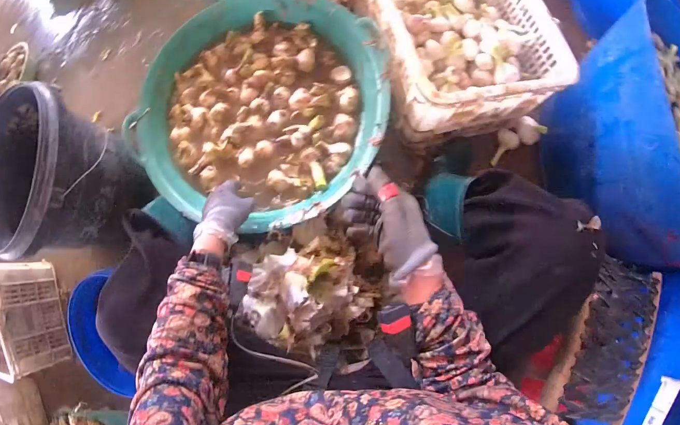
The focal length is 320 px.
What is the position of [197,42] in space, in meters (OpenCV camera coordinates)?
(-0.320, -0.389, 0.603)

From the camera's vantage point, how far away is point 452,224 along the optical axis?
19.68 inches

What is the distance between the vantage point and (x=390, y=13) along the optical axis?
46.7 centimetres

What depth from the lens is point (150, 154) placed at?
0.56 meters

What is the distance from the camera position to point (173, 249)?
45.9cm

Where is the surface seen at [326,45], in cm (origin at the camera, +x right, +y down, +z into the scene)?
(-2.2, -36.3, 63.3)

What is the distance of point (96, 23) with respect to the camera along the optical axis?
741 mm

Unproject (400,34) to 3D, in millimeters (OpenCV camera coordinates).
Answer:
(108, -290, 464)

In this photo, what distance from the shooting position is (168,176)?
0.57 m

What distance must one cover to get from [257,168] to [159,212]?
21.1 cm

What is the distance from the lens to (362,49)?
573 millimetres

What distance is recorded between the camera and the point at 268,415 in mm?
243

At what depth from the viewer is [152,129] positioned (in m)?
0.59
